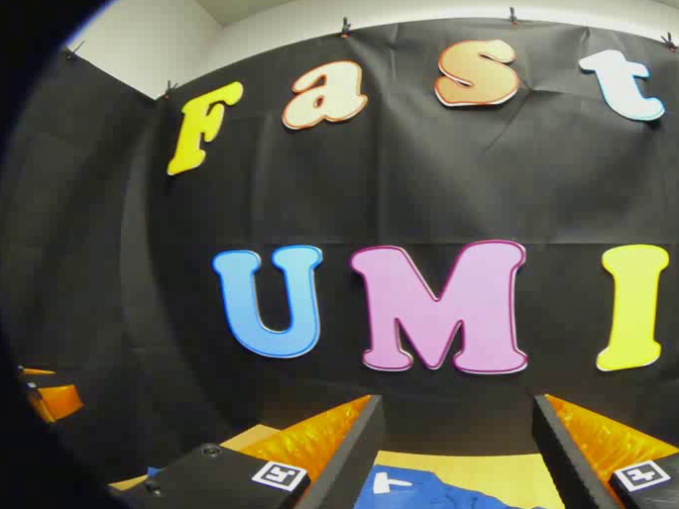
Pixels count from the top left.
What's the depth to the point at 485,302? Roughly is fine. 56 cm
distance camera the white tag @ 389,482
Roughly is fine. 55 cm
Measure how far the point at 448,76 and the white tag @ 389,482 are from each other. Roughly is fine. 110 cm
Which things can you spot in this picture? There are colorful cut-out letters on a black cloth backdrop, clips along its top edge, a gripper with two orange-and-black fingers carrying black-and-white square markers, and a blue item on a yellowish surface.
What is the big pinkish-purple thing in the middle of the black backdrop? It is a large cut-out letter M.
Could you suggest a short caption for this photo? Colorful "Fast UMI" letters seen past gripper fingers
